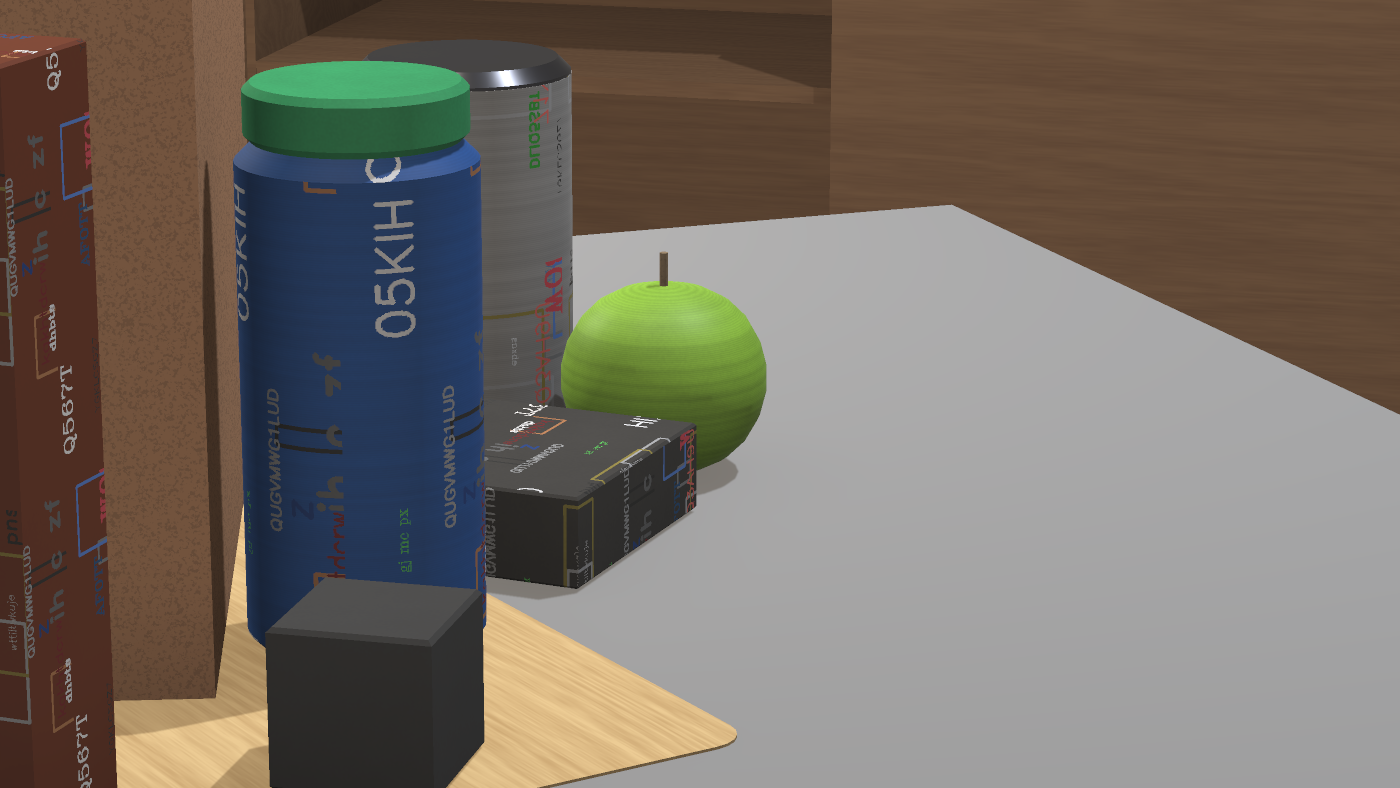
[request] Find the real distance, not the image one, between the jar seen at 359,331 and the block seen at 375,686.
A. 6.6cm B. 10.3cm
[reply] B
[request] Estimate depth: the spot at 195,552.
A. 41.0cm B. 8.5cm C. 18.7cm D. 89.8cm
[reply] D
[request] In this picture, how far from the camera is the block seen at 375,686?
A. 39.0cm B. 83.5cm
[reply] B
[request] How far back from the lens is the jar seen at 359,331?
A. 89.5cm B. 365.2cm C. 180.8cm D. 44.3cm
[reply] A
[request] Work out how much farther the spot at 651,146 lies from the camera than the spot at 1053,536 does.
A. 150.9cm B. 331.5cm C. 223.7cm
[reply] A
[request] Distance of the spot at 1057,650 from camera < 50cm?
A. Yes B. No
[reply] B
